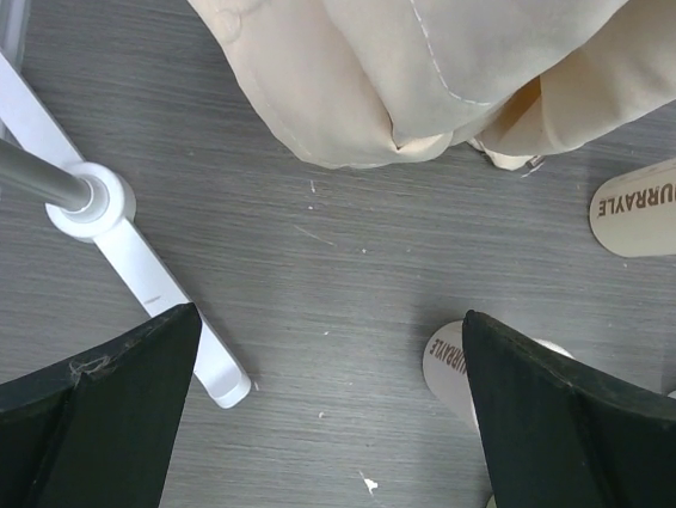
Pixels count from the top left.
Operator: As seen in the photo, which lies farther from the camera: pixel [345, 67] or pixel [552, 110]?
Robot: Pixel [552, 110]
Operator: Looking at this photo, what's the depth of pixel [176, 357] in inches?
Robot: 5.0 inches
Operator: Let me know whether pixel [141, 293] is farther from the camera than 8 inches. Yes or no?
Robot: Yes
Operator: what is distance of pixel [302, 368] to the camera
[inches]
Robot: 14.7 inches
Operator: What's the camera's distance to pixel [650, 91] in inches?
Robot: 4.8 inches
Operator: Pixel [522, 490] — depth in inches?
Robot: 4.0 inches
